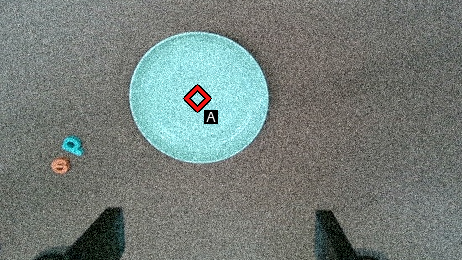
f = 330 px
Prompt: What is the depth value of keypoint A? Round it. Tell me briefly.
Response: It's 0.49 m away.

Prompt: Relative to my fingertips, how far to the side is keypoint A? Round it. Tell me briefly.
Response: From here, 0.06 m to the left.

